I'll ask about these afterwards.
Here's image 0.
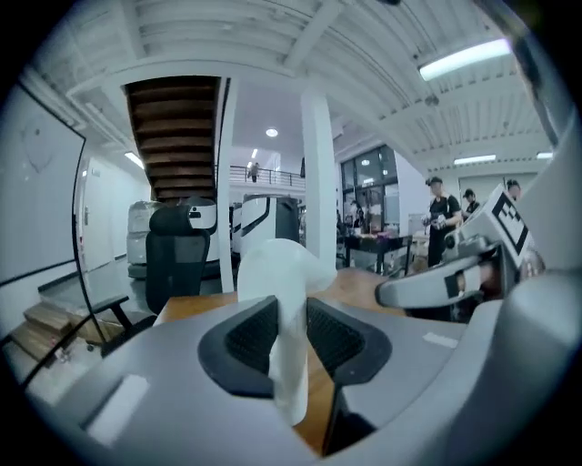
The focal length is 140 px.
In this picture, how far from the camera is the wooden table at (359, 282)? around 0.62 m
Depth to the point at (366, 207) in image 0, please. around 6.63 m
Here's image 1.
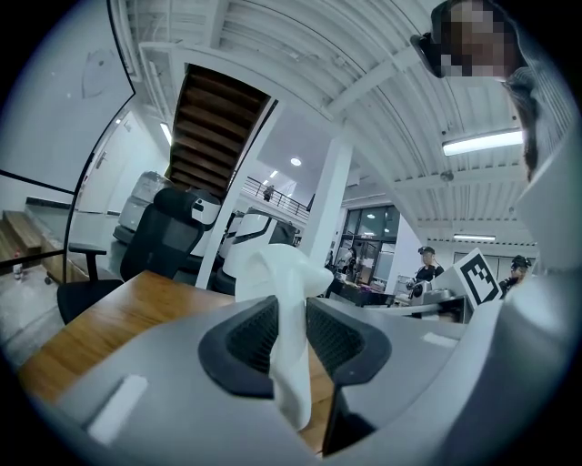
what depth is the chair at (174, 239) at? around 0.64 m
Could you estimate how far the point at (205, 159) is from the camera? around 2.09 m
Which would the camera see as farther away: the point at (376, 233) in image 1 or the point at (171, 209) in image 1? the point at (376, 233) in image 1
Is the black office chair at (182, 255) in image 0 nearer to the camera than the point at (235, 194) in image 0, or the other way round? the black office chair at (182, 255) in image 0
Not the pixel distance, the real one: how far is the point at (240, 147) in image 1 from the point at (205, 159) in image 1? around 0.74 m
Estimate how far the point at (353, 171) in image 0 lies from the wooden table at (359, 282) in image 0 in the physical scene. around 8.12 m
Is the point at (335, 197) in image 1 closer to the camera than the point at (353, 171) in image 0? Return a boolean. true
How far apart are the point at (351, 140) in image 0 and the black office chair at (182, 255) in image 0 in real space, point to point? around 7.86 m
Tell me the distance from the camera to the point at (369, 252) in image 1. around 6.46 m
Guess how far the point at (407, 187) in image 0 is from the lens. around 4.66 m
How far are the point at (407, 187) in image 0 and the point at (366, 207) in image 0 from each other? around 2.27 m
